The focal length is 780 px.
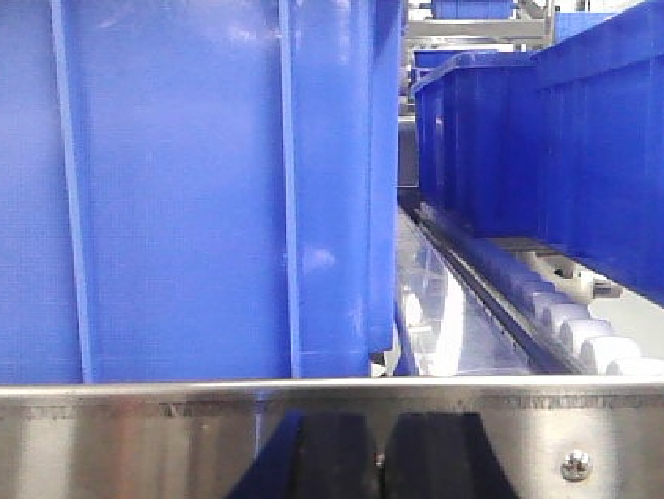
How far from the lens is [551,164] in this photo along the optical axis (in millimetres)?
664

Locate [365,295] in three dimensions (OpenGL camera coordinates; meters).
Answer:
(0.011, -0.015, -0.255)

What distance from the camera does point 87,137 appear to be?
0.237 m

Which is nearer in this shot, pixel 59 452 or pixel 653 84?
pixel 59 452

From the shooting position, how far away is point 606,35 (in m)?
0.433

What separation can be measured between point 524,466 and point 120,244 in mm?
149

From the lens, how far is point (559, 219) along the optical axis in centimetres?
61.3

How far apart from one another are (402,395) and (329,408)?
0.026 meters

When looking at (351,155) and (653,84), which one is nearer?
(351,155)

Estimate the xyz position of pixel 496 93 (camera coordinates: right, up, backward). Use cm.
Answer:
(14.7, 13.9, -68.4)

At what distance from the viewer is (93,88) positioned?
23.3 centimetres

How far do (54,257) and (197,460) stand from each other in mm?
84

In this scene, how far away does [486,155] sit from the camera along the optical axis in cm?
69.4

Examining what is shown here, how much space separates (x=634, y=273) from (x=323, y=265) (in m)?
0.229

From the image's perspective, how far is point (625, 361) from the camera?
31.3 cm

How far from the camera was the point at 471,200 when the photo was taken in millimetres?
699

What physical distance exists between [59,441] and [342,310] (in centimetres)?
10.3

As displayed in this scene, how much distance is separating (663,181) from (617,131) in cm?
6.4

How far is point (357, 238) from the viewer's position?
0.248 meters

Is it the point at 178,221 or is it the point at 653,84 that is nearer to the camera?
the point at 178,221

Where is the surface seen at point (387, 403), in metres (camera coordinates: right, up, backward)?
(0.020, -0.055, -0.276)
